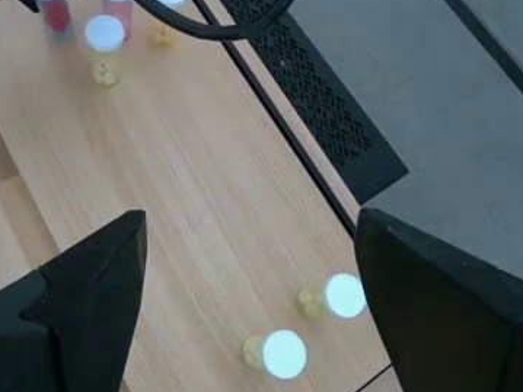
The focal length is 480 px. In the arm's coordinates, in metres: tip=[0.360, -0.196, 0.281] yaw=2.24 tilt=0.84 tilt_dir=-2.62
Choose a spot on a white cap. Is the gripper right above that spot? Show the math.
White cap: pixel (105, 32)
Where the gripper would land: (170, 333)
Gap right in the image ≈ -0.060 m
Gap up in the image ≈ 0.188 m
Image right, in the arm's axes = (cos(yaw), sin(yaw)) = (cos(2.24), sin(2.24)) = (-0.620, 0.784)
Image up, in the arm's axes = (-sin(yaw), cos(yaw)) = (-0.784, -0.620)
Move = gap right * image right + gap up * image up = -0.060 * (-0.620, 0.784) + 0.188 * (-0.784, -0.620) = (-0.110, -0.164) m
Goal = tip + move = (0.360, -0.196) + (-0.110, -0.164) = (0.250, -0.360) m
Distance to move = sqrt((-0.110)^2 + (-0.164)^2) = 0.197 m
Lined up (within 0.02 m)? 0.197 >= 0.02, so no
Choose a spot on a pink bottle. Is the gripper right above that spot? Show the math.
Pink bottle: pixel (114, 3)
Where the gripper would land: (170, 333)
Gap right in the image ≈ -0.058 m
Gap up in the image ≈ 0.222 m
Image right, in the arm's axes = (cos(yaw), sin(yaw)) = (cos(2.24), sin(2.24)) = (-0.620, 0.784)
Image up, in the arm's axes = (-sin(yaw), cos(yaw)) = (-0.784, -0.620)
Move = gap right * image right + gap up * image up = -0.058 * (-0.620, 0.784) + 0.222 * (-0.784, -0.620) = (-0.138, -0.183) m
Goal = tip + move = (0.360, -0.196) + (-0.138, -0.183) = (0.222, -0.379) m
Distance to move = sqrt((-0.138)^2 + (-0.183)^2) = 0.229 m
Lined up (within 0.02 m)? 0.229 >= 0.02, so no
